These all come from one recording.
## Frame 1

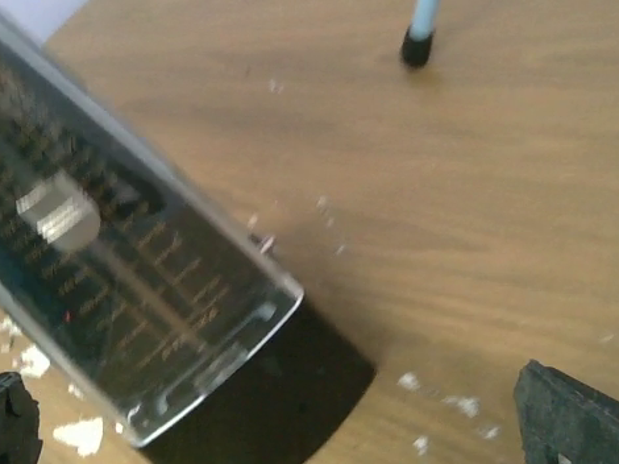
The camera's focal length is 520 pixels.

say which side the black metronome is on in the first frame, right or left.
left
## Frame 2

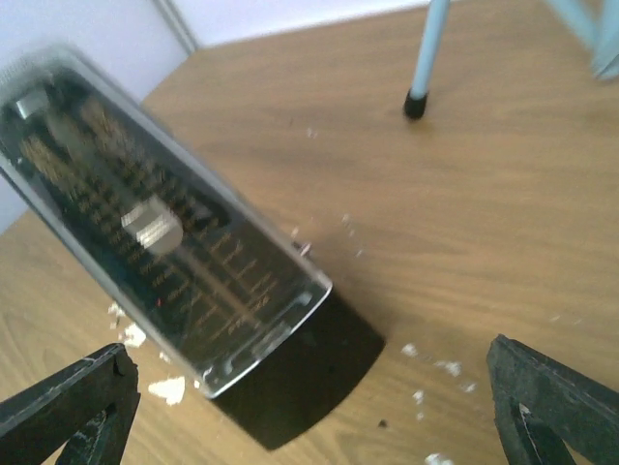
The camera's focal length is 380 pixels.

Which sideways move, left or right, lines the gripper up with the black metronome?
left
